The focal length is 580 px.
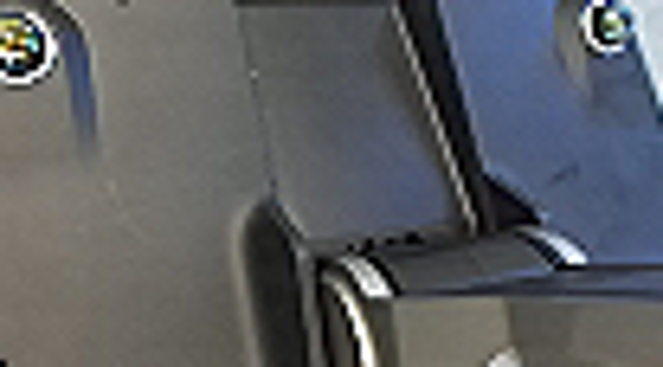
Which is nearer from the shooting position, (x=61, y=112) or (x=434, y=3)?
(x=61, y=112)

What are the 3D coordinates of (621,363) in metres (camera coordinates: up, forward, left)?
(-0.072, 0.243, -0.114)

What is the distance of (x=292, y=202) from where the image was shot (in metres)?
0.48

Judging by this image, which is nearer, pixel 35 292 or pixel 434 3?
pixel 35 292

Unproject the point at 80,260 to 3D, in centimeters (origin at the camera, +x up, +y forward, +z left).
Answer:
(-5.3, 38.2, 17.3)

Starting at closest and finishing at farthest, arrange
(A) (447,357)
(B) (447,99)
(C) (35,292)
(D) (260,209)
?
1. (A) (447,357)
2. (C) (35,292)
3. (D) (260,209)
4. (B) (447,99)

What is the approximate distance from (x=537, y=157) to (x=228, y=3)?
0.31 m

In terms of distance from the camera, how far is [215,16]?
473 millimetres

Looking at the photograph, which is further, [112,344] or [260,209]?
[260,209]

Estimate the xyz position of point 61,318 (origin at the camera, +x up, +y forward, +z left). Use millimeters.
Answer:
(-90, 367, 181)

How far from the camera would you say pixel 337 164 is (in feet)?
1.69

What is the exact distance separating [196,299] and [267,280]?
5.2cm

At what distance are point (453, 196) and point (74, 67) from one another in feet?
1.12

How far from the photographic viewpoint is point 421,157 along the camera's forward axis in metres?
0.55

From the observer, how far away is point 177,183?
1.376 feet

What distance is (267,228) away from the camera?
0.42 m

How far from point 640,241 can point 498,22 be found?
242mm

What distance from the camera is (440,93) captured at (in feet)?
1.86

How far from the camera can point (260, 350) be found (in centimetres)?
39.6

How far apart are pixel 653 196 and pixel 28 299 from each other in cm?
55.9

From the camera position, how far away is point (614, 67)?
2.051 feet

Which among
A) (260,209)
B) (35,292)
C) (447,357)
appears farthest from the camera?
(260,209)

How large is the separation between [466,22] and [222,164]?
282mm
